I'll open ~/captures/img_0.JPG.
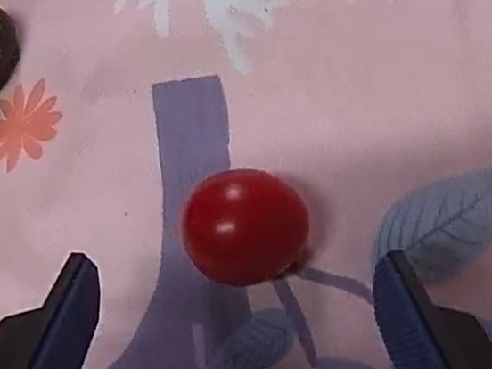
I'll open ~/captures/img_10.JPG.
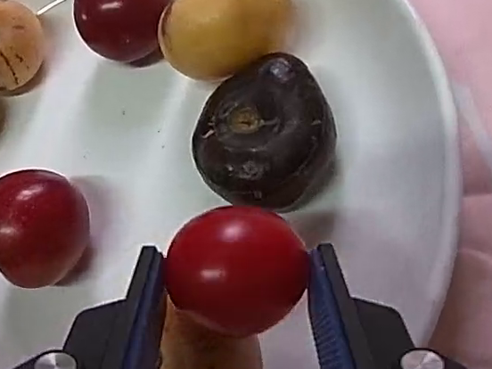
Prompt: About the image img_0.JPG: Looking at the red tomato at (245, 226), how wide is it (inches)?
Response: roughly 1.3 inches

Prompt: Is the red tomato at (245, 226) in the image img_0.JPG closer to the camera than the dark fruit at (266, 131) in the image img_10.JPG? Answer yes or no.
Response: yes

